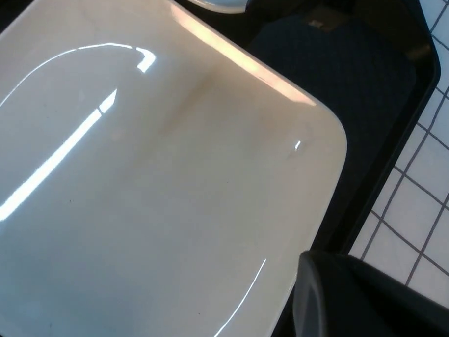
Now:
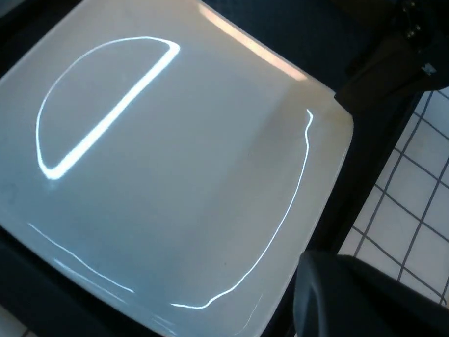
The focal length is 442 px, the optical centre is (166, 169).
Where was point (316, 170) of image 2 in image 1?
[303, 196]
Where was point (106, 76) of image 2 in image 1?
[60, 95]
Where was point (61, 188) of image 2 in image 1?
[6, 231]
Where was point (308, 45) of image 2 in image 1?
[296, 46]
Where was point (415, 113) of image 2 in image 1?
[417, 121]
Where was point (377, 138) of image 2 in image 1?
[373, 153]
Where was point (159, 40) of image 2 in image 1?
[125, 46]
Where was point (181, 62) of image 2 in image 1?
[149, 74]
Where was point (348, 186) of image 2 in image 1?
[340, 211]
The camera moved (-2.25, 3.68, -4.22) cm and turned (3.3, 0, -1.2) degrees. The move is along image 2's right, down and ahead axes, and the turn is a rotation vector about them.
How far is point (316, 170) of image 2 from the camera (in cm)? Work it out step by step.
Match in image 1: (303, 196)
Lens distortion: small
With the camera's turn undone = (303, 196) rotated by (-3.3, 0, 1.2) degrees = (303, 225)
Disparity in y = 225 − 170 = 55 px
Pixels from centre = 225 − 169 = 56 px
Depth = (focal length × move down − pixels from centre × move ahead) / disparity = (442 × 3.68 − 56 × (-4.22)) / 55 = (1626.56 − (-236.32)) / 55 = 1862.88 / 55 = 33.9 cm
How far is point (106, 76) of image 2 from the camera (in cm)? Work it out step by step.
Match in image 1: (60, 95)
Lens distortion: small
With the camera's turn undone = (60, 95) rotated by (-3.3, 0, 1.2) degrees = (62, 119)
Disparity in x = 62 − 106 = -44 px
Pixels from centre = 62 − 166 = -104 px
Depth = (focal length × move right − pixels from centre × move ahead) / disparity = (442 × (-2.25) − (-104) × (-4.22)) / (-44) = (-994.5 − 438.88) / (-44) = -1433.38 / (-44) = 32.6 cm
